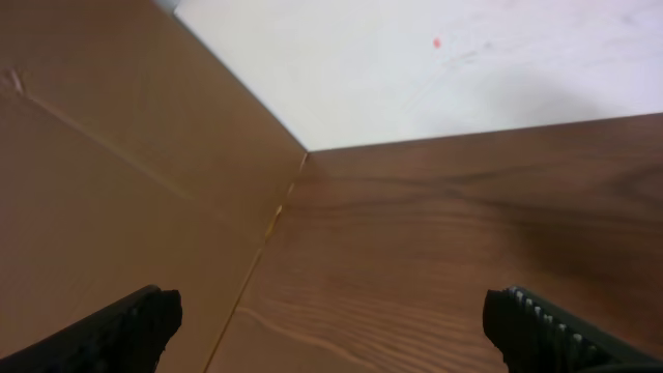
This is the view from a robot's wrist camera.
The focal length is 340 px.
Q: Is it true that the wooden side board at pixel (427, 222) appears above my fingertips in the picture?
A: Yes.
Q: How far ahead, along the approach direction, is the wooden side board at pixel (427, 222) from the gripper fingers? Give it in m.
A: Looks like 0.328 m.
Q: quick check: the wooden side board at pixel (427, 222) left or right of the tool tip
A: My answer: right.
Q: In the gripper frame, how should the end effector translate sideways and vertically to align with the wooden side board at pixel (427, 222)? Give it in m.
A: It's 0.130 m to the right and 0.178 m down in the gripper's frame.
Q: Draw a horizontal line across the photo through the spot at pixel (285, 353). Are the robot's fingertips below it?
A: No.
